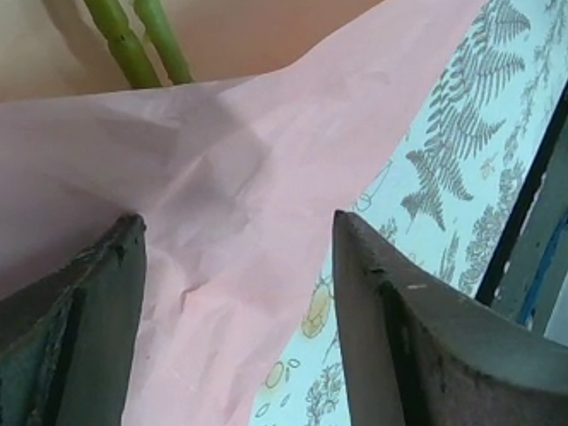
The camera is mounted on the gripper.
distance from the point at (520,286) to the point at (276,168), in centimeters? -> approx. 29.2 centimeters
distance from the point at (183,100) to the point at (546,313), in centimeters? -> approx. 39.0 centimeters
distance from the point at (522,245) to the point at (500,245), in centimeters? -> approx. 3.0 centimeters
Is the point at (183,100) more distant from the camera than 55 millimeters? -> yes
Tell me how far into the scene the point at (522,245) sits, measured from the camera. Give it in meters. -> approx. 0.398 meters
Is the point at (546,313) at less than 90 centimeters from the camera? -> yes
